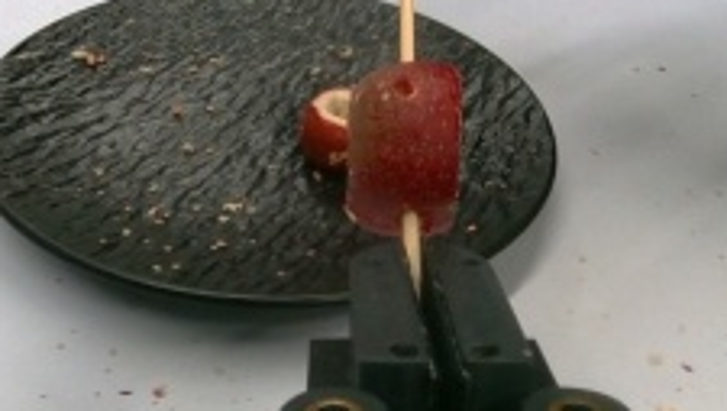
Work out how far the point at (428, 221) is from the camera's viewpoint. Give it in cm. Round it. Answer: 11
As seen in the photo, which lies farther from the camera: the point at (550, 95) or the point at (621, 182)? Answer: point at (550, 95)
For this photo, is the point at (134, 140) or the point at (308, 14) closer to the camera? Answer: point at (134, 140)
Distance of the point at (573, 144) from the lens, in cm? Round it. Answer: 31
